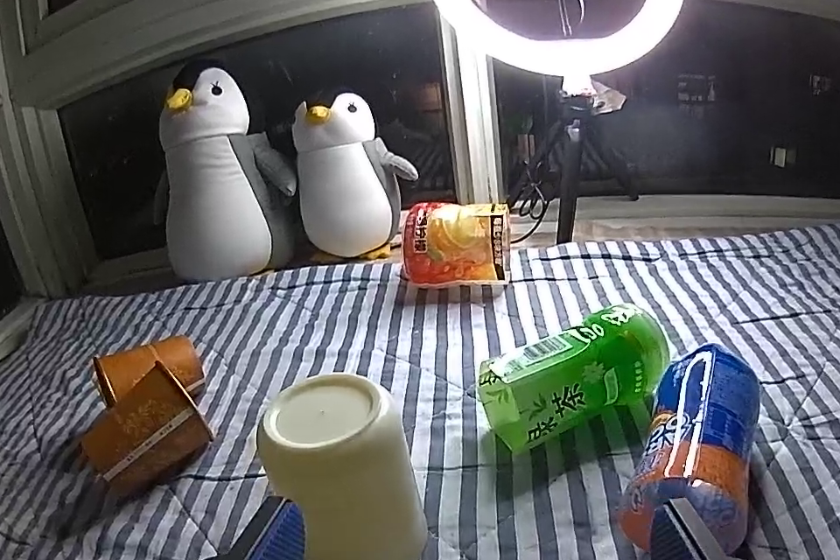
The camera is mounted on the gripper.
To end up at the cream cup at (346,480), should the green bottle at (574,388) be nudged left or right?
Options: right | left
Answer: left
For moving the green bottle at (574,388) to the snack bag at (458,242), state the direction in the image: up or down.
Options: up | down
Answer: up
With the camera as the reference point, is the green bottle at (574,388) closer or farther than the snack bag at (458,242)?
Options: farther | closer
Answer: closer
Is the cream cup at (346,480) a place that the snack bag at (458,242) reaches by moving closer to the camera or farther from the camera?
Options: farther | closer
Answer: closer
Is the snack bag at (458,242) less than 6cm wide from edge to edge?
Options: No | Yes
Answer: No
In the image, is the cream cup at (346,480) down or up with respect to the snack bag at (458,242)?
Options: down | up
Answer: down
